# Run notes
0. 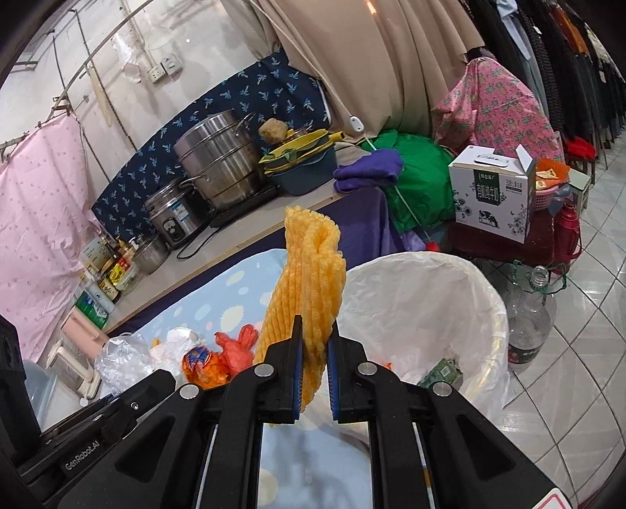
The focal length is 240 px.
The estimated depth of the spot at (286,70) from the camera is 79.5 centimetres.
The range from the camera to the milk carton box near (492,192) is 54.4 centimetres.
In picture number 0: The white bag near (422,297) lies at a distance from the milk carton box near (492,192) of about 47.0 centimetres.
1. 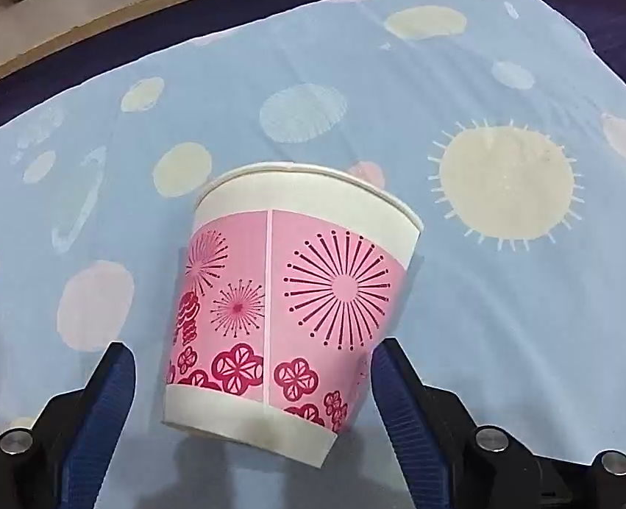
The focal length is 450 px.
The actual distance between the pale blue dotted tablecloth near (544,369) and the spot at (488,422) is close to 2.8 centimetres.
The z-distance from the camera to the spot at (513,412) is 13.7 centimetres.
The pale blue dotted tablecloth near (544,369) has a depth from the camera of 14.1 centimetres.
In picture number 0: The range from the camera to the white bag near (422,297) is 36.1 centimetres.
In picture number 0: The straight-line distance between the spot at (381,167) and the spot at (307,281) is 54.7 centimetres.
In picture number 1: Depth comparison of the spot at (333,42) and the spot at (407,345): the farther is the spot at (333,42).
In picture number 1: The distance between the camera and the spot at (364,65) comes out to 24.4 centimetres.
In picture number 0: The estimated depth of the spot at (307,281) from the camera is 9.3 centimetres.
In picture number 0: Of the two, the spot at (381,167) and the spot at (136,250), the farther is the spot at (136,250).
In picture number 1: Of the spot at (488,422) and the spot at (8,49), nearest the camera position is the spot at (488,422).
